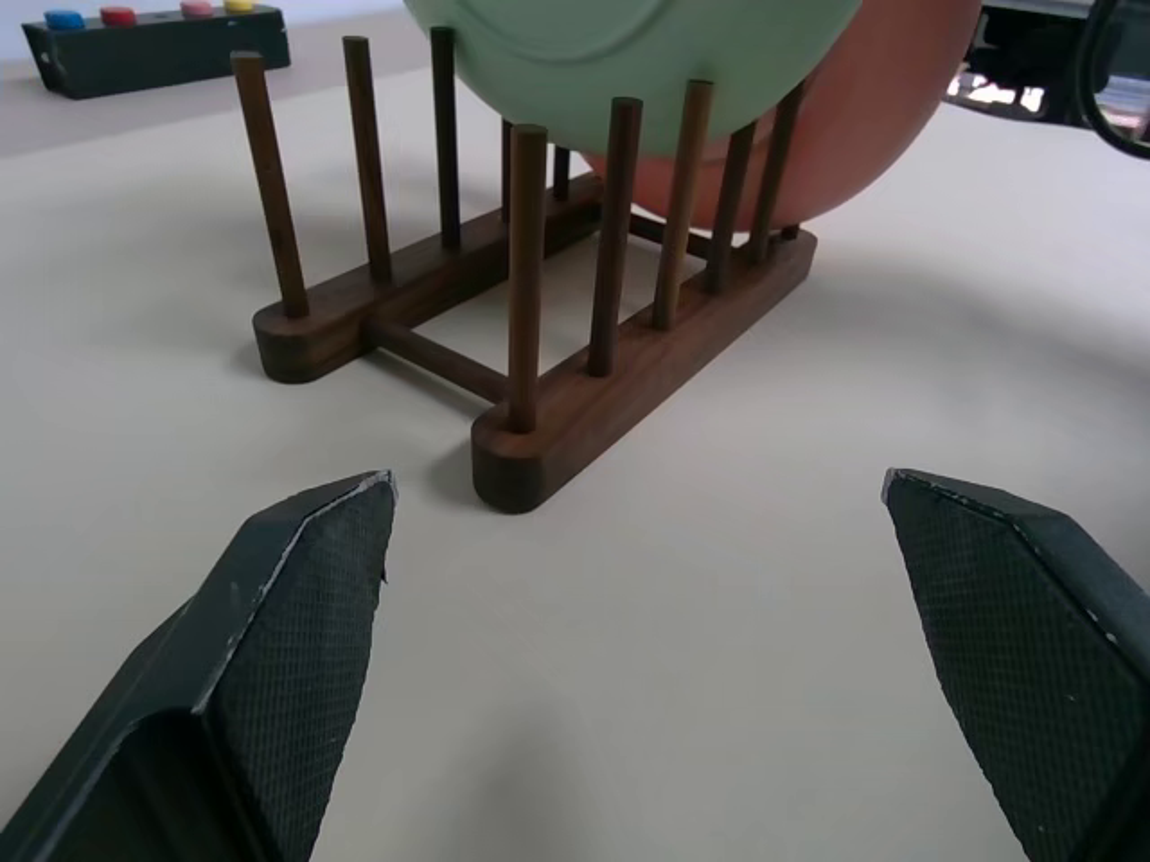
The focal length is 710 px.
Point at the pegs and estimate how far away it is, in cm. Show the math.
Location: (620, 234)
Edge pixels: (601, 375), (627, 98)
Apparent span = √((627 - 601)² + (375 - 98)²) = 278 px
True span ≈ 7.1 cm
Distance = focal length · true span / apparent span = 710 · 7.1 / 278 = 18.1 cm
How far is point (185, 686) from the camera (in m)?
0.056
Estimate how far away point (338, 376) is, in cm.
21.6
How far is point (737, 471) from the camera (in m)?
0.197
